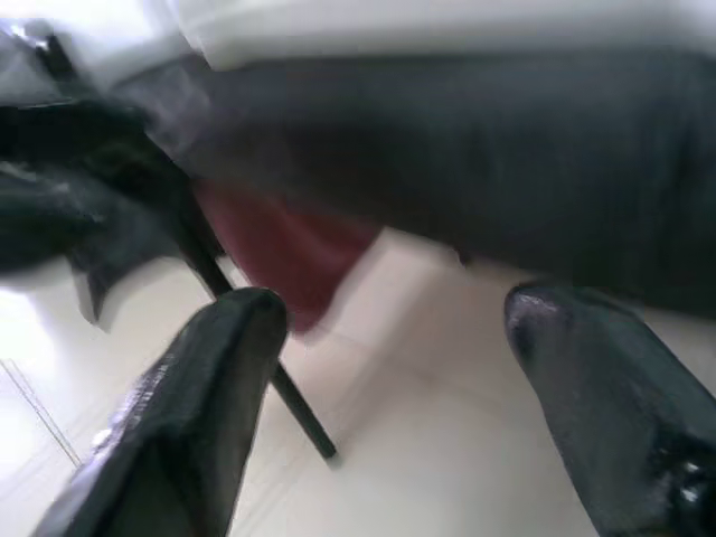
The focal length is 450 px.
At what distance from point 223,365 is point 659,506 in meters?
0.063

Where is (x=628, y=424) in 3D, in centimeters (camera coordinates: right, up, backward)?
(3.8, -2.3, -6.4)

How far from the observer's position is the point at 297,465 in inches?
32.26

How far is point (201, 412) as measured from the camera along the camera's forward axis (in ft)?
0.198

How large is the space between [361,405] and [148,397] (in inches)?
33.35

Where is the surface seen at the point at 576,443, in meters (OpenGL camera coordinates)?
(0.038, -0.031, -0.078)

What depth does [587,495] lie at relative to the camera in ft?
0.247

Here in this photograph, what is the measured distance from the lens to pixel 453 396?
0.850 meters

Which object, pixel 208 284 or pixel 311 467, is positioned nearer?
pixel 208 284

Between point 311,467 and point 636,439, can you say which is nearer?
point 636,439

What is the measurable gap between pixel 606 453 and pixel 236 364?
5.9 cm

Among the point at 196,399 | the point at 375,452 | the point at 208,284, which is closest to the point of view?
the point at 196,399

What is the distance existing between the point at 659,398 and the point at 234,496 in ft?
0.214

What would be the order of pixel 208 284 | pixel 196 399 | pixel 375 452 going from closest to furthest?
pixel 196 399, pixel 208 284, pixel 375 452

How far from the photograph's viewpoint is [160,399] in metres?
0.061

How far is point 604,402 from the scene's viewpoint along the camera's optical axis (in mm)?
69

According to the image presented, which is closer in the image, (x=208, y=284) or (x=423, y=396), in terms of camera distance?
(x=208, y=284)

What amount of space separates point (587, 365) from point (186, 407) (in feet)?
0.201

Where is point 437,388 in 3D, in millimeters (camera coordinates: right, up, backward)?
(152, -241, -864)

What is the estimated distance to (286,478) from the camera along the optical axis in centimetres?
81.1

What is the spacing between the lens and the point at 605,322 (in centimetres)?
7.3

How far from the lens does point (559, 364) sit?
0.082m

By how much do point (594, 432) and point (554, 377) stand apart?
0.045ft
